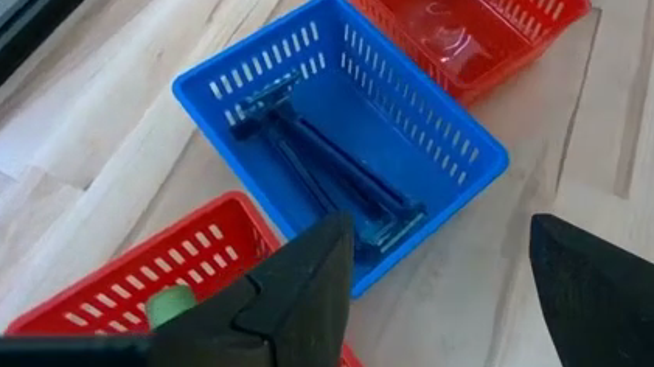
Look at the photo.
Checking alignment with the blue basket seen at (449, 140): does the arm go left or right? Answer: right
What's the z-distance of the blue basket from the camera? [mm] Answer: 295 millimetres
